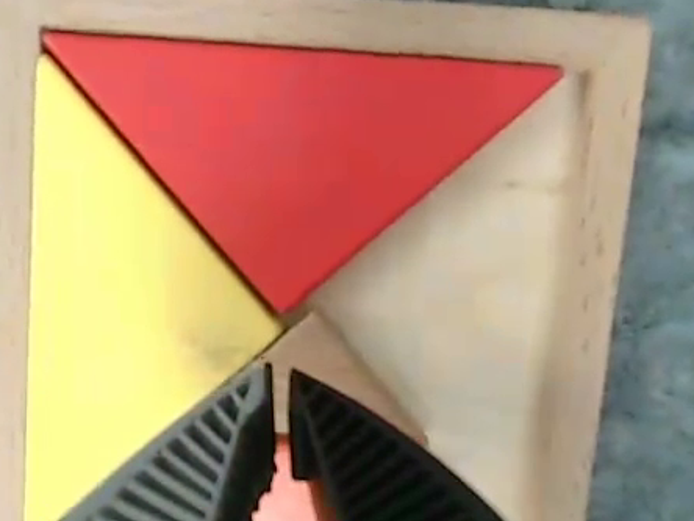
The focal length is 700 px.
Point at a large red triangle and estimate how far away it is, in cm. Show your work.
Location: (302, 150)
Edges: (285, 312), (302, 48)
Apparent size = √((302 - 285)² + (312 - 48)²) = 265 px
Actual size ≈ 4.9 cm
Depth = focal length · actual size / apparent size = 700 · 4.9 / 265 = 12.9 cm
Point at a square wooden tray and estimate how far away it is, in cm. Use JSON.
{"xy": [615, 244], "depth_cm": 13.4}
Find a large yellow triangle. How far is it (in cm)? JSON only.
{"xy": [114, 307], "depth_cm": 13.7}
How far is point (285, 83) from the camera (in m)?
0.131
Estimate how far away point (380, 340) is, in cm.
14.4
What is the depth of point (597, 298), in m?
0.136
